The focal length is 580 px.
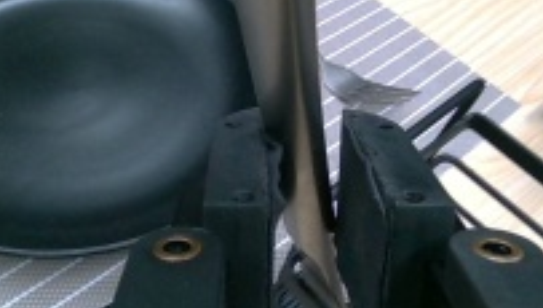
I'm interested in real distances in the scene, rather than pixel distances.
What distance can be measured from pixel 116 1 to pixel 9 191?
5.47 inches

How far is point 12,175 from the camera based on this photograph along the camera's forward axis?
0.883 feet

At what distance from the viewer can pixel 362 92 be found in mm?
346

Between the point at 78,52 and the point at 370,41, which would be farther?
the point at 370,41

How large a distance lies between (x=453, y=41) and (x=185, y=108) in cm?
19.7

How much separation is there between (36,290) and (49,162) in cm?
6.3

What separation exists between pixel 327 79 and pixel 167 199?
136 millimetres

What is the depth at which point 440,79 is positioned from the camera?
0.368 meters

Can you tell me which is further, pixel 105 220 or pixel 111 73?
pixel 111 73

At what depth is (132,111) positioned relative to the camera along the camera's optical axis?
30.5cm

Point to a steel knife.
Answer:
[266,12]

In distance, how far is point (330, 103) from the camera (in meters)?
0.341

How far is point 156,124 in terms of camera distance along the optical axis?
0.301 meters

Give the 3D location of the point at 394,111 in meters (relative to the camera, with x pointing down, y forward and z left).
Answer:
(-0.026, 0.345, -0.072)

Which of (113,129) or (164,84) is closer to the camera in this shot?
(113,129)

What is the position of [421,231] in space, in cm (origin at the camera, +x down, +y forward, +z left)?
(1.0, 7.6, -1.9)

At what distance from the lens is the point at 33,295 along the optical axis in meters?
0.245

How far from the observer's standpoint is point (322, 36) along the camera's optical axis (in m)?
0.375

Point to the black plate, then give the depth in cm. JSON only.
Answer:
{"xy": [38, 92], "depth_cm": 30.1}
